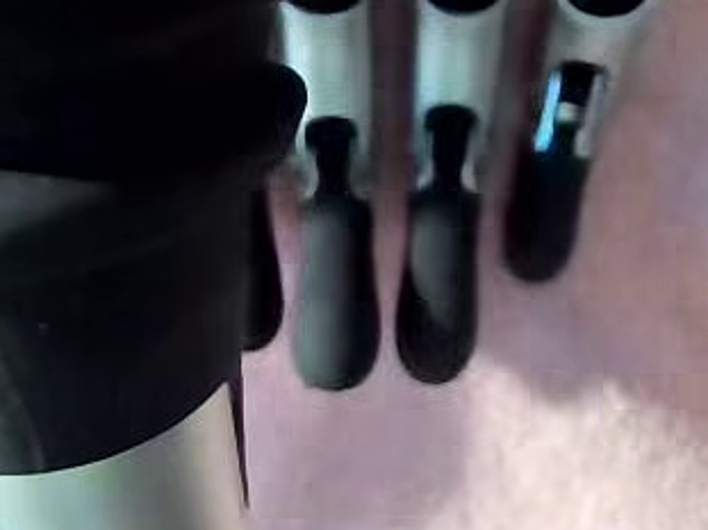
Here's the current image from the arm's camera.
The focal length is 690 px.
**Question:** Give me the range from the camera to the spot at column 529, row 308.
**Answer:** 14.6cm

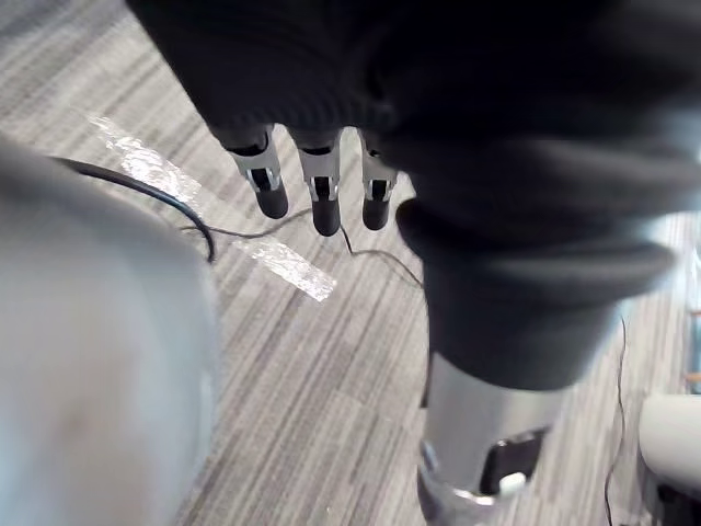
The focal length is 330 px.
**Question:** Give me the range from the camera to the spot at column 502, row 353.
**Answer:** 6.7cm

